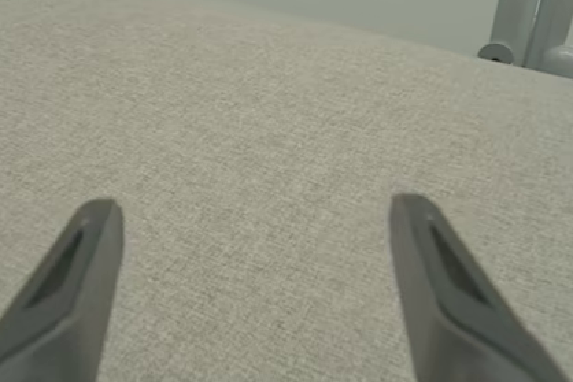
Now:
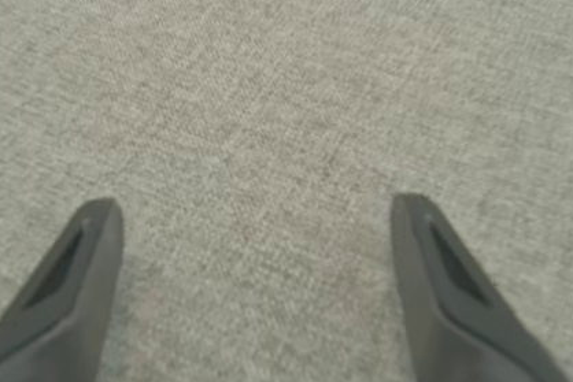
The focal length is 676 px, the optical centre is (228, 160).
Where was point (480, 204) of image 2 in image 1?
out of view
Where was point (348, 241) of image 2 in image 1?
out of view
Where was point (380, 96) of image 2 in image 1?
hidden
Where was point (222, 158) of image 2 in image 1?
out of view
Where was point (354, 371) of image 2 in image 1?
out of view
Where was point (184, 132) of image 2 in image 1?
out of view
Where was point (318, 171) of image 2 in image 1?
out of view
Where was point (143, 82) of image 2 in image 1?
[364, 358]
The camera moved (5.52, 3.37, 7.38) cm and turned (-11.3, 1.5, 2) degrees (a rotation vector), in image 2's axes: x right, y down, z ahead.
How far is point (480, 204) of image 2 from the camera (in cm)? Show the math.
Match in image 1: out of view, so can't triangulate
Estimated depth ≈ 11.7 cm
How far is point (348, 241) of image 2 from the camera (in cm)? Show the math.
Match in image 1: out of view, so can't triangulate
Estimated depth ≈ 11.3 cm
